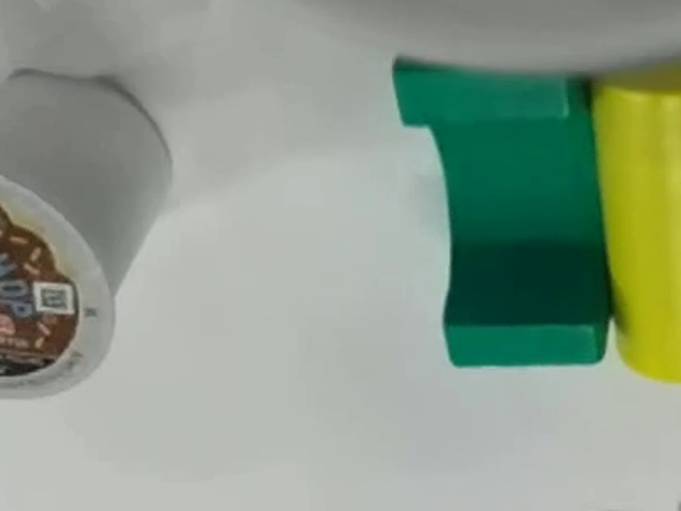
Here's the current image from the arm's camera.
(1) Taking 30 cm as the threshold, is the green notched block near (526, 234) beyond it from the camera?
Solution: no
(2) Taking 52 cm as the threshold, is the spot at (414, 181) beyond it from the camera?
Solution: no
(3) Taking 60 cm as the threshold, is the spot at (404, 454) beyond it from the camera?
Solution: no
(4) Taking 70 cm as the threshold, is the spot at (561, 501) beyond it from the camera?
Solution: no
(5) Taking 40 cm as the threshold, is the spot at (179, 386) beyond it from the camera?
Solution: no
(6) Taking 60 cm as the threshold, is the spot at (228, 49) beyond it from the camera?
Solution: no
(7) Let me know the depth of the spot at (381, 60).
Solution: approx. 22.9 cm
